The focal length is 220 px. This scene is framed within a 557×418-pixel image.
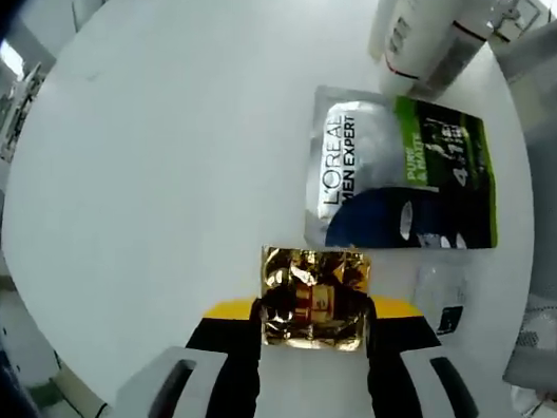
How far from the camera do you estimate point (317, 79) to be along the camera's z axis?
15.1 centimetres

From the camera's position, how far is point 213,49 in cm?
17.2

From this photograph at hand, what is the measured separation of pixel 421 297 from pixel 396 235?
48mm

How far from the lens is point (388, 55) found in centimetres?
10.9

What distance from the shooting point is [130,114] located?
0.172 meters

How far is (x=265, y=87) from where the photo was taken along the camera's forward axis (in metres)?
0.155

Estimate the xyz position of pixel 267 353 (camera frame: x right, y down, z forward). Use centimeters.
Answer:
(-1.0, 9.4, 12.4)

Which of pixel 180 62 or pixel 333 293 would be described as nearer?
pixel 333 293

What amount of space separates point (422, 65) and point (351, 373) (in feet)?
0.683

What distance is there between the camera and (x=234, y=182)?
0.145m

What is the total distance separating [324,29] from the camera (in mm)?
162

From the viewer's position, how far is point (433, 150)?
12.8 cm

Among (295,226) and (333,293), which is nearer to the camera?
(333,293)

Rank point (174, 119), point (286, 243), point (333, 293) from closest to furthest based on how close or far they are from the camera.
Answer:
point (333, 293) → point (286, 243) → point (174, 119)

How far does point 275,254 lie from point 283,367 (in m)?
0.080

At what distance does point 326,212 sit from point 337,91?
0.303 feet

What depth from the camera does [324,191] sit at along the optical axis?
0.445ft

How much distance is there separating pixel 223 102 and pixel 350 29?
147mm

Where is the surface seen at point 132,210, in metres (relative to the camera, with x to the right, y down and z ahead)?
(-0.120, 0.002, 0.153)

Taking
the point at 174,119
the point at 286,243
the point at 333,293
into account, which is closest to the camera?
the point at 333,293

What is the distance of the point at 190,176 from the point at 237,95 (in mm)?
72

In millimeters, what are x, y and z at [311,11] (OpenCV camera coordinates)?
(28, -215, 170)

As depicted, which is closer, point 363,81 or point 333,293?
point 333,293
